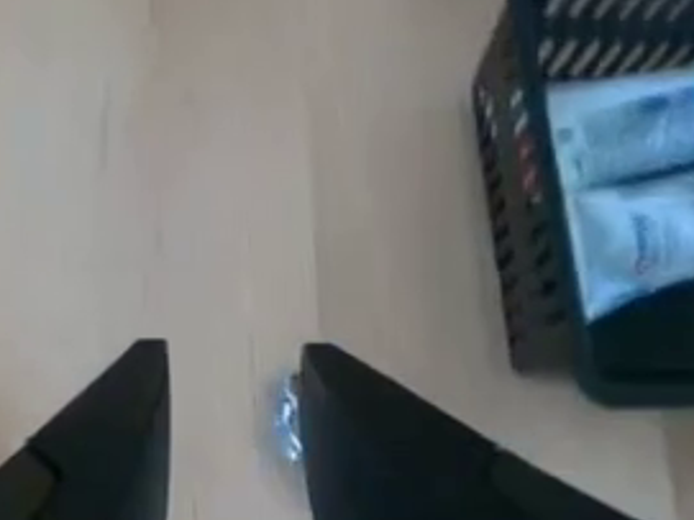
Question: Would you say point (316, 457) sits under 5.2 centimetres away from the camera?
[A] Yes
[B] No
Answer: B

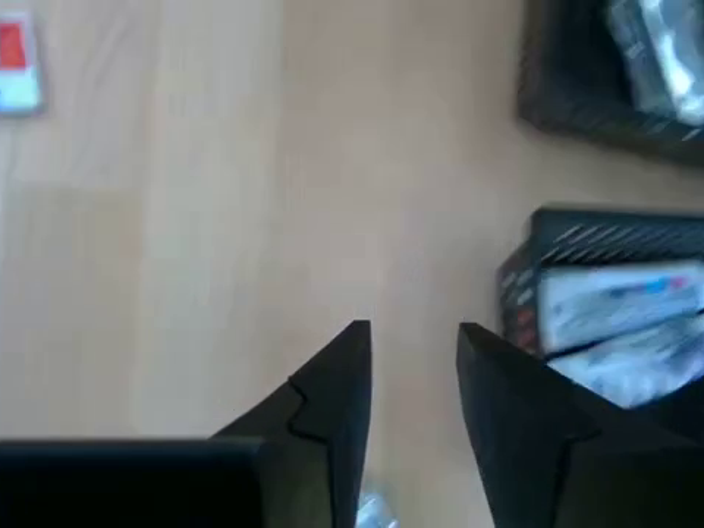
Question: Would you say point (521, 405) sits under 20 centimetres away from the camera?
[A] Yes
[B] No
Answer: A

